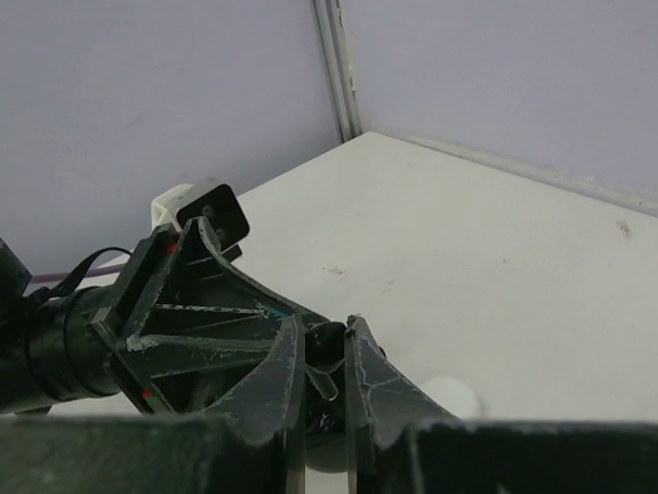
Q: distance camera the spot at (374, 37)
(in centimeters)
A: 70.9cm
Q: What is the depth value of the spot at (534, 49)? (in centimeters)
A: 51.5cm
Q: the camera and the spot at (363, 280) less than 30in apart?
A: yep
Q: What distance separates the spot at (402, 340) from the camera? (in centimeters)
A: 42.6cm
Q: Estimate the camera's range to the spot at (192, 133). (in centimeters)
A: 71.5cm
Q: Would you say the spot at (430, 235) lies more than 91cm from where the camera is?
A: nope
